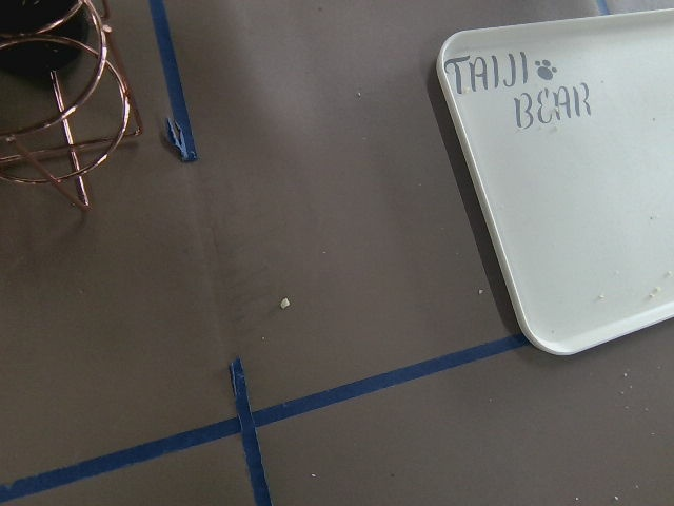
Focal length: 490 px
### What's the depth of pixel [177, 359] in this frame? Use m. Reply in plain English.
0.305m, roughly.

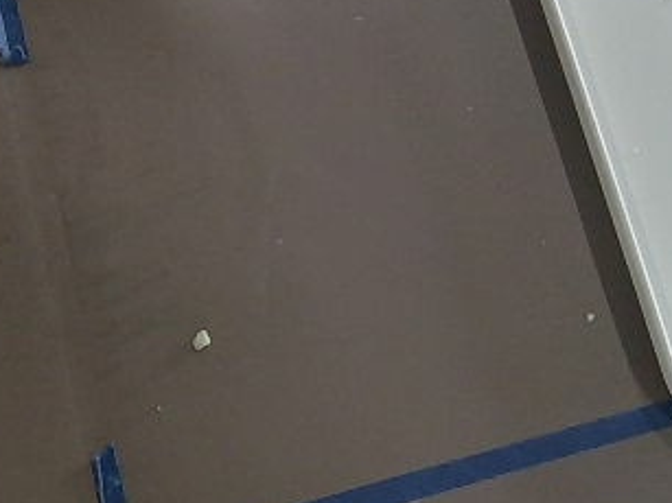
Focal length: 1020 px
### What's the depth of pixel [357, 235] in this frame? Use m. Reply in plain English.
0.371m, roughly.

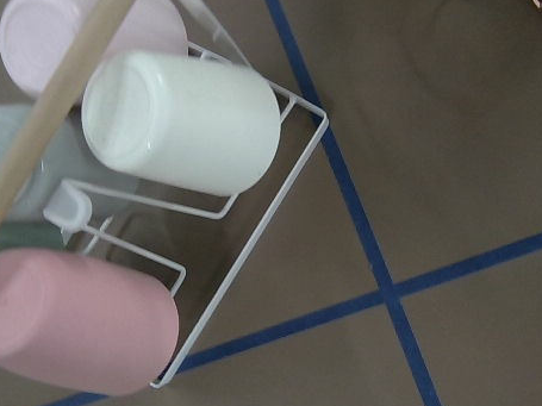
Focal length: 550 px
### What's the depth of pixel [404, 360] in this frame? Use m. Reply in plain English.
0.354m, roughly.

